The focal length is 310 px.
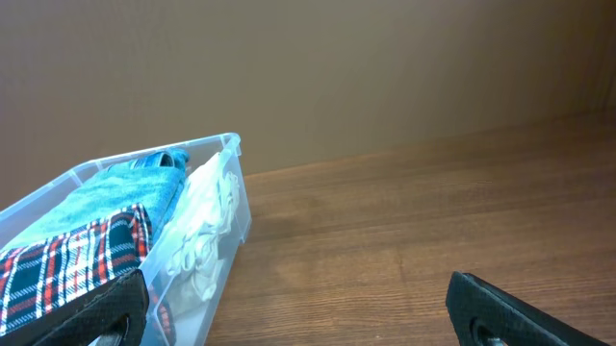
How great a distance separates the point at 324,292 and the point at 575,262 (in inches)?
9.58

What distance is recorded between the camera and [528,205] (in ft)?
1.26

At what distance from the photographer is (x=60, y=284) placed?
227mm

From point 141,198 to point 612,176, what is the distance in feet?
1.93

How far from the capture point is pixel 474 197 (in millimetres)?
420

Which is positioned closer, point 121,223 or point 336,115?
point 121,223

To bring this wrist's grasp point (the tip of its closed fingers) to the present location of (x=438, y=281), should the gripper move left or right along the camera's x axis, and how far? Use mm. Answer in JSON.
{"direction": "right", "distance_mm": 133}

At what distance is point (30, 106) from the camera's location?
571 millimetres

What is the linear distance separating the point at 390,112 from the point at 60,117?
2.031ft

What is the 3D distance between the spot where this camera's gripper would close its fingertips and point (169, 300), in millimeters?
206

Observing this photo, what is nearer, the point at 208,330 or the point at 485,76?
the point at 208,330

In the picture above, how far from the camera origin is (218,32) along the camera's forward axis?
50.7 cm

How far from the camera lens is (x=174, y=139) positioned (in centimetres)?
60.3

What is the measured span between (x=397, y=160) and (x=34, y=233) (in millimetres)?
532

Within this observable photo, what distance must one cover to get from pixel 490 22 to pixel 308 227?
0.44 meters

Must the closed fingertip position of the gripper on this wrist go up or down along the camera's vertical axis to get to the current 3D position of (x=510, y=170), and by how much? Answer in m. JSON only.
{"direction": "up", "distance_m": 0.037}

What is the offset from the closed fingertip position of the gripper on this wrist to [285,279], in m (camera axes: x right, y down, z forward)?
(-0.023, 0.089, 0.263)

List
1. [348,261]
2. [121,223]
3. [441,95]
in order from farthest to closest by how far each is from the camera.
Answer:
[441,95] > [348,261] > [121,223]

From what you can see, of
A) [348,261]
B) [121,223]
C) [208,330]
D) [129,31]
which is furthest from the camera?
[129,31]

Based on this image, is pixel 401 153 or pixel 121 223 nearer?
pixel 121 223

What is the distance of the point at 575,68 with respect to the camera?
53.9 centimetres

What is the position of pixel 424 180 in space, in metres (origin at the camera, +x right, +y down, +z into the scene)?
(0.187, 0.013, 0.486)

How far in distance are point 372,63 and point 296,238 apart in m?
0.33

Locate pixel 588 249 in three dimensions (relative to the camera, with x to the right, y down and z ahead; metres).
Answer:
(0.281, 0.077, 0.307)

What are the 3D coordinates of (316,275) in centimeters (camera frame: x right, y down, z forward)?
(1.2, 11.8, 35.4)

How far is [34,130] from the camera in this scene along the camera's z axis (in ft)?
1.95

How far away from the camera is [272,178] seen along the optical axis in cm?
60.8
